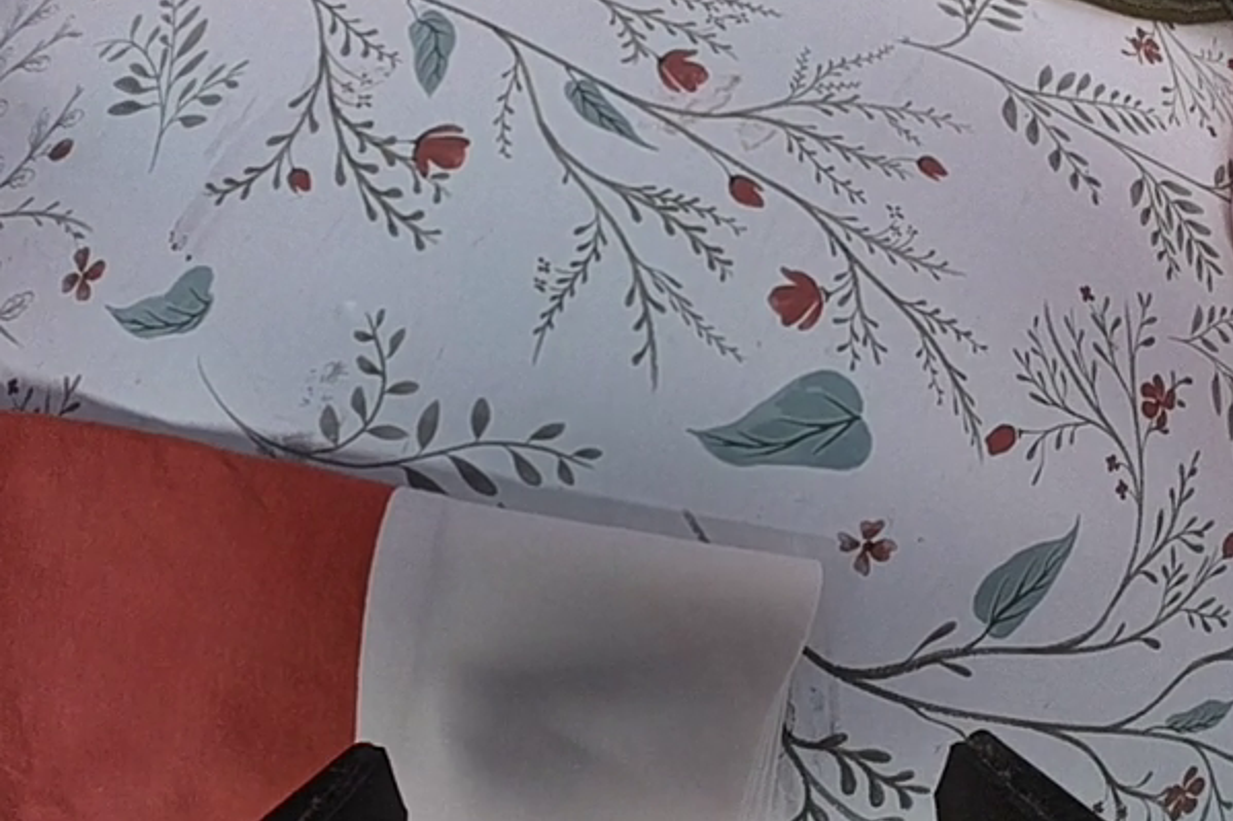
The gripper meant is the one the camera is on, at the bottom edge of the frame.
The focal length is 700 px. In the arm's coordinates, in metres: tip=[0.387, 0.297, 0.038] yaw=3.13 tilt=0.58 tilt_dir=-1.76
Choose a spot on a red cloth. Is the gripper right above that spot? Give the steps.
Red cloth: pixel (186, 579)
Where the gripper would land: (654, 729)
Gap right in the image ≈ -0.090 m
Gap up in the image ≈ 0.027 m
Image right, in the arm's axes = (cos(yaw), sin(yaw)) = (cos(3.13), sin(3.13)) = (-1.000, 0.012)
Image up, in the arm's axes = (-sin(yaw), cos(yaw)) = (-0.012, -1.000)
Move = gap right × image right + gap up × image up = -0.090 × (-1.000, 0.012) + 0.027 × (-0.012, -1.000) = (0.090, -0.028) m
Goal = tip + move = (0.387, 0.297) + (0.090, -0.028) = (0.477, 0.269) m
Distance to move = √(0.090² + (-0.028)²) = 0.094 m
Lined up (within 0.02 m)? 0.094 ≥ 0.02, so no
